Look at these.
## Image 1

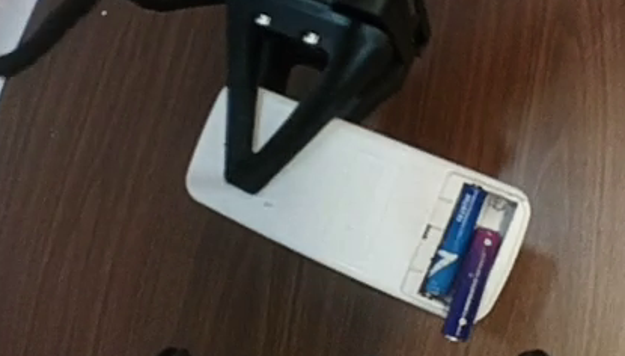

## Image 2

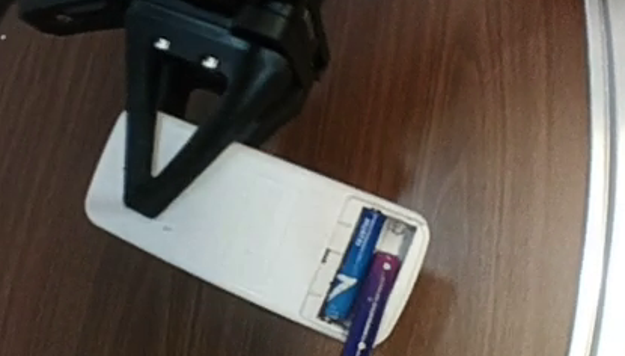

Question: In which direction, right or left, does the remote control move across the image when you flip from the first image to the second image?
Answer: left

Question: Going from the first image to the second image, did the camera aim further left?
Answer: no

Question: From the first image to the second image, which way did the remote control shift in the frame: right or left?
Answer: left

